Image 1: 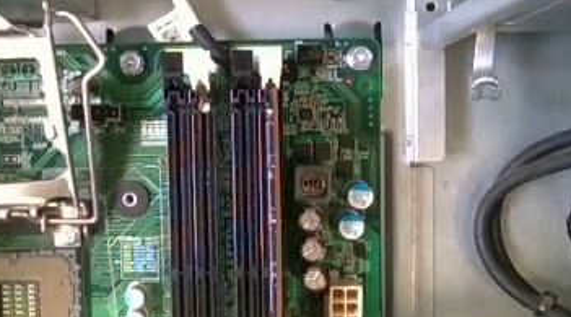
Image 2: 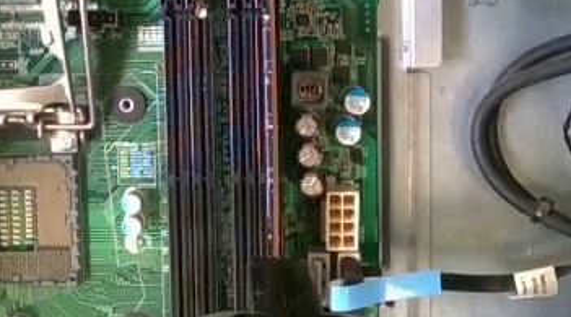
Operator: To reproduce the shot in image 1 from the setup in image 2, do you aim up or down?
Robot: up
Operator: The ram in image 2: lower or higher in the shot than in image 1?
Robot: higher
